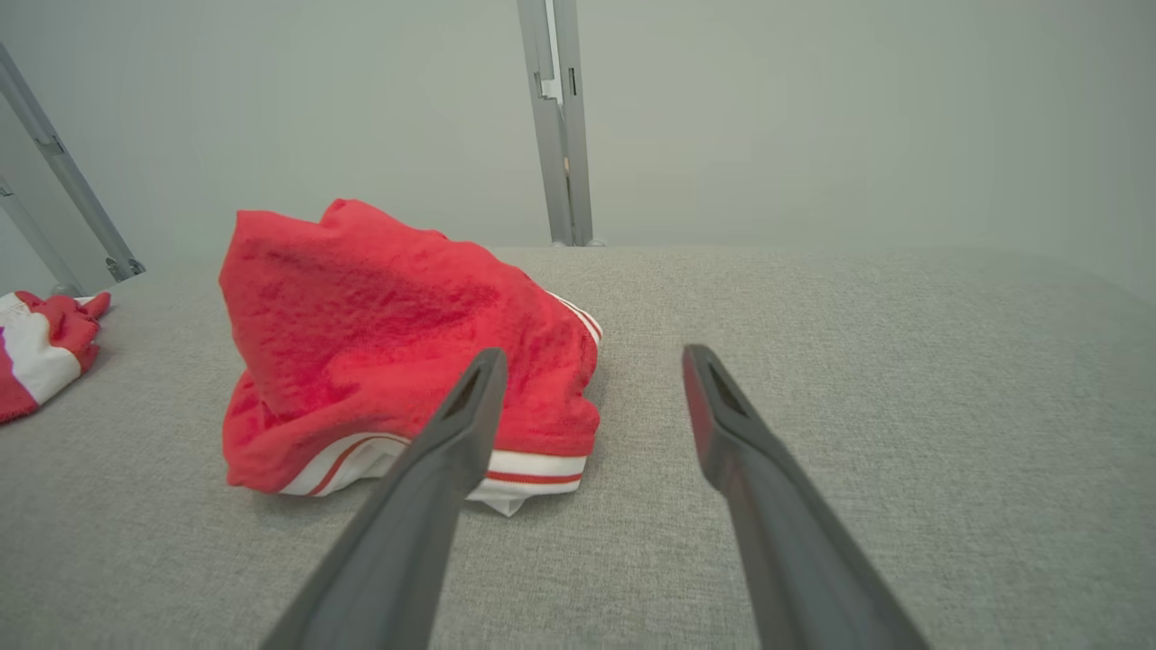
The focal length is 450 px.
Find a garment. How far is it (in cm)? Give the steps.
Pixel: (367, 301)
Opposite edges: (234, 339), (593, 372)
Size in pixels = sqrt((593 - 234)**2 + (372 - 339)**2) = 361 px
Real size ~ 17.2 cm
Distance from the camera = focal length * real size / size in pixels = 450 * 17.2 / 361 = 21.4 cm
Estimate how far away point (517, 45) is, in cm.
62.0
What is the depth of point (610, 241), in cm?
77.0
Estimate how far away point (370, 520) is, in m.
0.07
